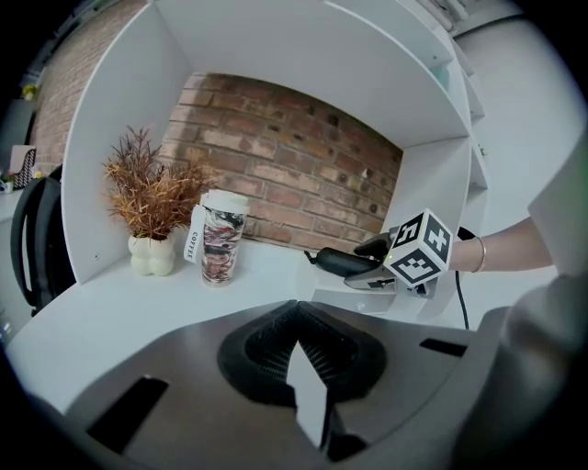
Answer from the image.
depth reading for the spot at pixel <320, 359> ... 7.4 cm
estimated depth of the spot at pixel <227, 340> ... 5.1 cm
the spot at pixel <254, 266> depth estimate ... 36.5 cm
sensor-to-spot at pixel <226, 262> distance ... 24.8 cm
the spot at pixel <282, 261> depth value ... 38.0 cm
the spot at pixel <222, 242> camera distance ... 23.0 cm
